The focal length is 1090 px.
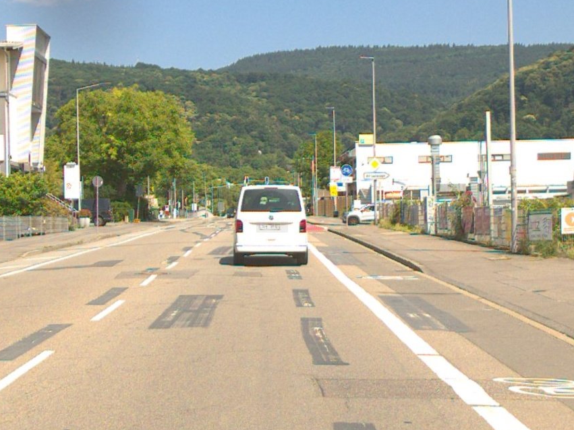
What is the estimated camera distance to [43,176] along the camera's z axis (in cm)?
6829

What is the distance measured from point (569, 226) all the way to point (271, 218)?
23.6 feet

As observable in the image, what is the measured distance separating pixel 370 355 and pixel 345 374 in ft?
3.86

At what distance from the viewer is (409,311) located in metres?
15.8

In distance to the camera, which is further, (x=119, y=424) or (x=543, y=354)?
(x=543, y=354)

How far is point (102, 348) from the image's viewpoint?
1159 centimetres

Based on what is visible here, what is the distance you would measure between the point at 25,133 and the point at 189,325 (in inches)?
2395

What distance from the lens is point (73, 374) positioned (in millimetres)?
9876

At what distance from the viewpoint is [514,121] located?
28.5 meters

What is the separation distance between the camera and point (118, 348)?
11562mm

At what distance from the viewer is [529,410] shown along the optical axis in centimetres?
830

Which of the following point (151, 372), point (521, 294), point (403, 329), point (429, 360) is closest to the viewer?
point (151, 372)

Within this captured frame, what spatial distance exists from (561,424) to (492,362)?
314 centimetres

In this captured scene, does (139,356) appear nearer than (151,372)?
No

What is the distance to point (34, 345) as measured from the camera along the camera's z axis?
472 inches

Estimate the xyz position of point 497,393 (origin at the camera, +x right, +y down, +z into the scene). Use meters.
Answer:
(1.73, 1.40, 8.99)

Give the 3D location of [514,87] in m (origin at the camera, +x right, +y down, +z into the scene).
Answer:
(5.96, -3.16, 28.51)

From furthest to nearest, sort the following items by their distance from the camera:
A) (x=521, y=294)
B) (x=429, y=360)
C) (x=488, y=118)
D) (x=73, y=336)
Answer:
(x=488, y=118) > (x=521, y=294) > (x=73, y=336) > (x=429, y=360)

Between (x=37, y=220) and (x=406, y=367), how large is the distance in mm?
46459

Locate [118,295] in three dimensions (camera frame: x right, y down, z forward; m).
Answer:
(-2.80, 1.28, 18.08)

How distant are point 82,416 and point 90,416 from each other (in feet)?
0.20

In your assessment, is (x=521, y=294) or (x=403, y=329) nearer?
(x=403, y=329)

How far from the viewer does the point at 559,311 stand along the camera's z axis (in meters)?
15.1
